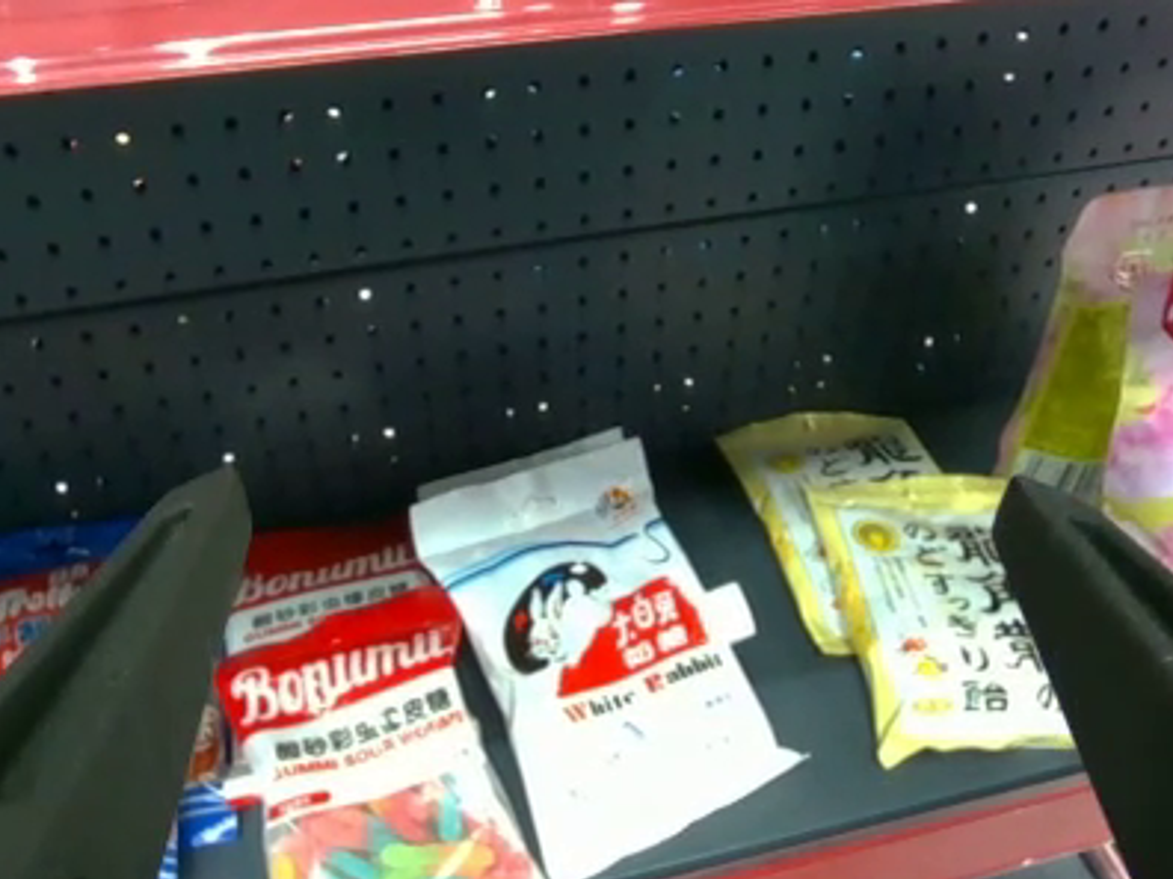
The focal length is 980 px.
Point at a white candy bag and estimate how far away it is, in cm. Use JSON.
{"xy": [647, 744], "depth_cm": 47.6}
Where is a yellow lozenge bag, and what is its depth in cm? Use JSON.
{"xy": [934, 620], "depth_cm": 52.6}
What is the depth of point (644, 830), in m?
0.466
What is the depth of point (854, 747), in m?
0.501
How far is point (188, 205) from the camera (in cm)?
47.7
